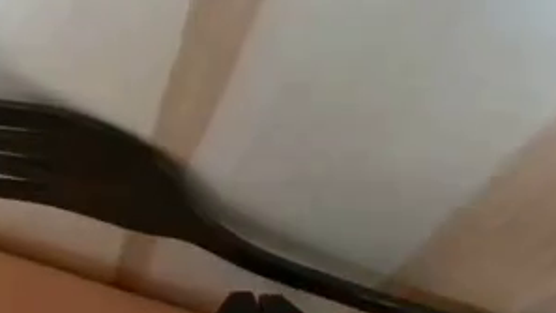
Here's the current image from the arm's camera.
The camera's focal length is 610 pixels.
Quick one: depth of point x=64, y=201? 10.0 cm.
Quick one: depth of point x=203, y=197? 9.2 cm.
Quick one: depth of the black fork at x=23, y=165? 9.4 cm.
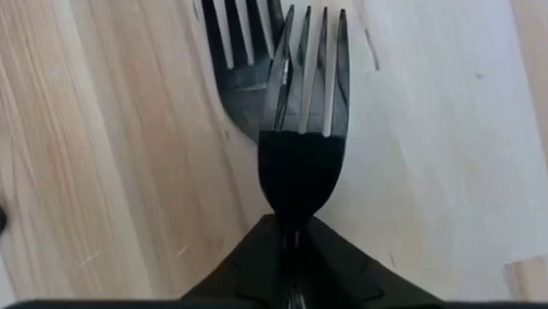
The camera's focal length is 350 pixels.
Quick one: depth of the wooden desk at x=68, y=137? 10.1 cm.
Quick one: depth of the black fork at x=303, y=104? 9.7 cm.
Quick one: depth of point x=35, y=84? 10.0 cm.
